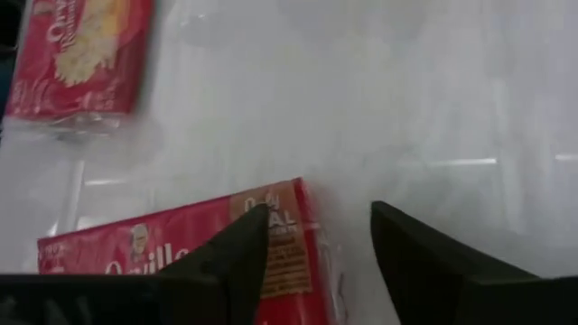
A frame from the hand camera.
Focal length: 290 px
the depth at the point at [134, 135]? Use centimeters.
16.9 cm
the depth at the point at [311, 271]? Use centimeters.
9.8 cm
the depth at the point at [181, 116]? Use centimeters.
15.5 cm
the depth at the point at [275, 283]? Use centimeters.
10.1 cm
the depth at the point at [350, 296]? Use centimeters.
10.4 cm
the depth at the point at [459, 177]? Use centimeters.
9.7 cm
